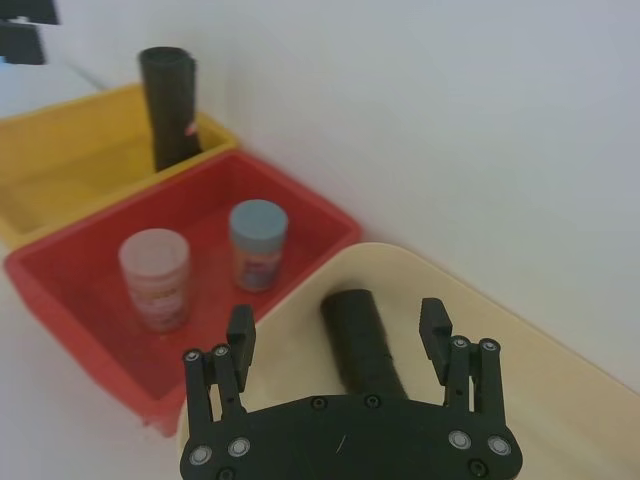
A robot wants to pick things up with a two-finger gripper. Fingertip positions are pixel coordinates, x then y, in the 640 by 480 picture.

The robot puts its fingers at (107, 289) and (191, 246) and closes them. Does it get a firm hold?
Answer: Yes

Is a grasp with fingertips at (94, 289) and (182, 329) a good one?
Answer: No

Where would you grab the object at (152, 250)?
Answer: [[112, 288], [204, 265]]

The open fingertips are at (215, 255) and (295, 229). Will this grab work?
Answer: Yes

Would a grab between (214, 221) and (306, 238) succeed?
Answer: Yes

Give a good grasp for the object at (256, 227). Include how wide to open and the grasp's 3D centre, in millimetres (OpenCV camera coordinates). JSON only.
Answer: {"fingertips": [[217, 240], [295, 244]], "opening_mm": 70, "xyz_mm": [-59, 3, 356]}

